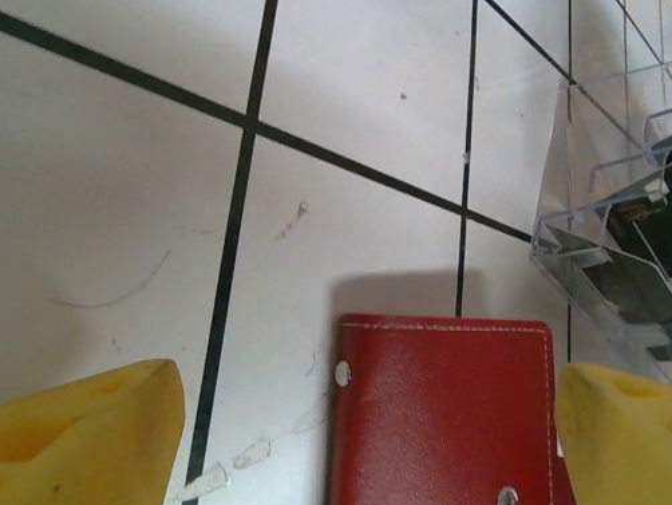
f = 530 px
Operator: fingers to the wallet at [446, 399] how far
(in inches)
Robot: 2.6 inches.
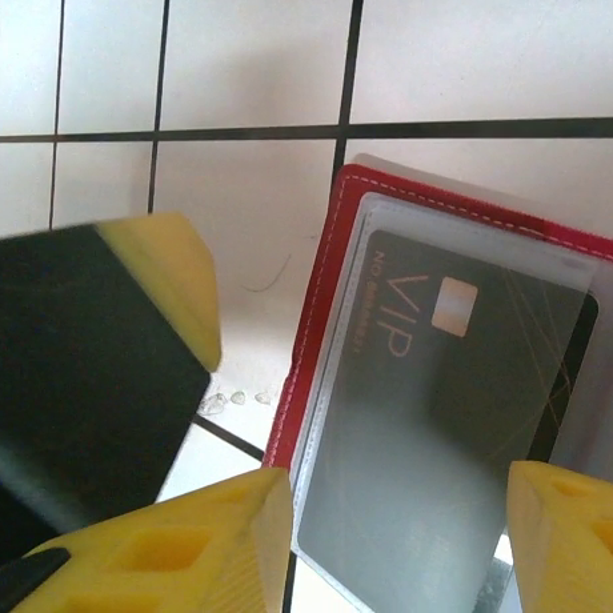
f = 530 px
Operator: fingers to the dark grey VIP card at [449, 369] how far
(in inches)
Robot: 1.2 inches.
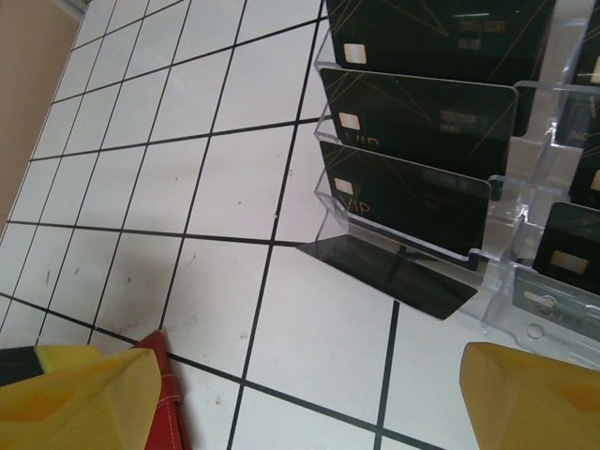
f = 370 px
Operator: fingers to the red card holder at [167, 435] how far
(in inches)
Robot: 9.0 inches.
